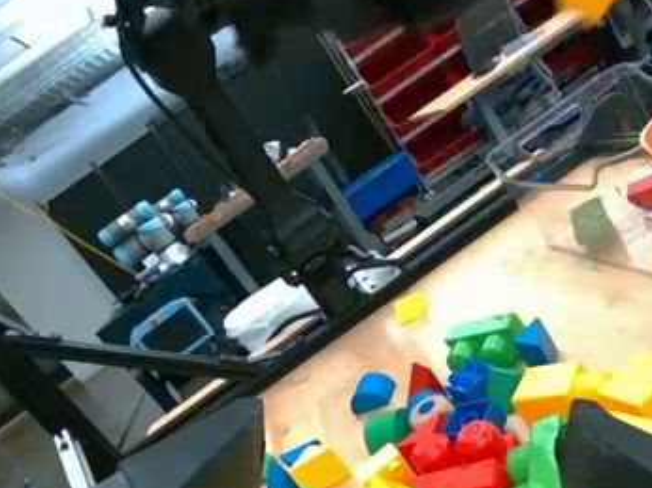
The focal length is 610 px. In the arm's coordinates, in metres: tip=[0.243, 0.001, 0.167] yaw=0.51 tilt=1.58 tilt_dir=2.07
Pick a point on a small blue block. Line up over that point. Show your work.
Small blue block: pixel (534, 341)
Where the gripper would land: below the picture
Offset right in the picture ~ 0.026 m
Offset up in the picture ~ 0.298 m
Picture right, in the arm's axes = (cos(yaw), sin(yaw)) = (cos(0.51), sin(0.51)) = (0.873, 0.488)
Picture up, in the arm's axes = (-sin(yaw), cos(yaw)) = (-0.488, 0.873)
Move = offset right * picture right + offset up * picture up = 0.026 * (0.873, 0.488) + 0.298 * (-0.488, 0.873) = (-0.123, 0.273) m
Target = tip + move = (0.243, 0.001) + (-0.123, 0.273) = (0.120, 0.274) m
Distance to move = sqrt((-0.123)**2 + 0.273**2) = 0.299 m
Lined up to begin with (within 0.02 m)? 0.299 >= 0.02, so no
